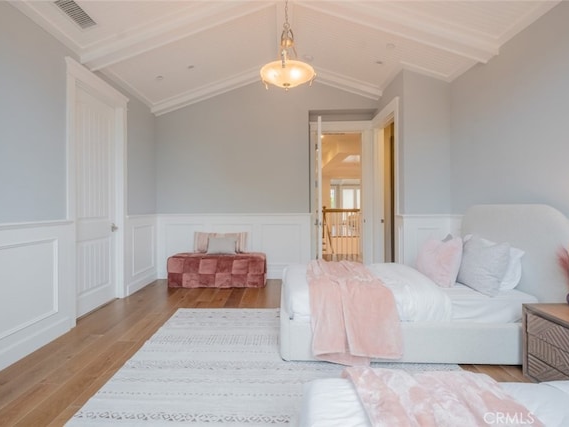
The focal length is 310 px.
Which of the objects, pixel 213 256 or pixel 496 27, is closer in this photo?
pixel 496 27

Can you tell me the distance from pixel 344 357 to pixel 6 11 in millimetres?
3456

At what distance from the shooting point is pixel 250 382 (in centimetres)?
199

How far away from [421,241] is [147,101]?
14.1 ft

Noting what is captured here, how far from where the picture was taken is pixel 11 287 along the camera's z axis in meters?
2.21

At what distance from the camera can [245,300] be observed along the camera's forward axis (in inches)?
149

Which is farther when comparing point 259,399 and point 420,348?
point 420,348

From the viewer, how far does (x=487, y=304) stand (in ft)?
7.43

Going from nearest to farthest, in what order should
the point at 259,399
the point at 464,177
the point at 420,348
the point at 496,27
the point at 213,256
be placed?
the point at 259,399, the point at 420,348, the point at 496,27, the point at 464,177, the point at 213,256

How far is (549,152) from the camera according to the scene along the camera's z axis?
2.46 m

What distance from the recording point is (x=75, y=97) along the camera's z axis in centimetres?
299

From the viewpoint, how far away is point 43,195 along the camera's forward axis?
2524mm

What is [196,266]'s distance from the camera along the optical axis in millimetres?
4383

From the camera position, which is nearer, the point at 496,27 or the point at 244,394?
the point at 244,394

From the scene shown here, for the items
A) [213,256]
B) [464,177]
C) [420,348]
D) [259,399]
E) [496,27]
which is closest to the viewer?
[259,399]

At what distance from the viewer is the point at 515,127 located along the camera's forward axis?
2812 mm

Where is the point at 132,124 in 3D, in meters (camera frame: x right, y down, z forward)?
(-2.12, -1.24, 4.20)

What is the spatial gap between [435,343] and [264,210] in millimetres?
3285

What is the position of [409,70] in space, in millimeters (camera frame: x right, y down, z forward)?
(1541, -1771, 3865)

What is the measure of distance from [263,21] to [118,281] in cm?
360

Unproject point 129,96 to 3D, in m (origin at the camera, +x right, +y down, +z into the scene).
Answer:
(-2.10, -1.58, 4.09)

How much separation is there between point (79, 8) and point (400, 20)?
2879 mm

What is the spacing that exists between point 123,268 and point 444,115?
4.47 metres
